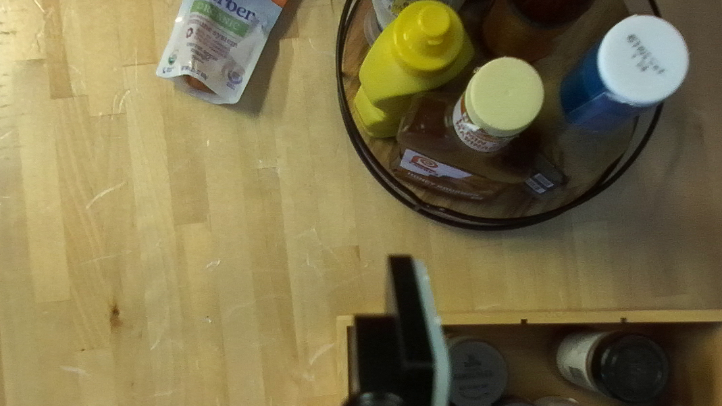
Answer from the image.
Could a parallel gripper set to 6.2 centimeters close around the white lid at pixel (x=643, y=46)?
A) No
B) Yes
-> B
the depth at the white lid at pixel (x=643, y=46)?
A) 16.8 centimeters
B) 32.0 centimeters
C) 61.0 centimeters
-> B
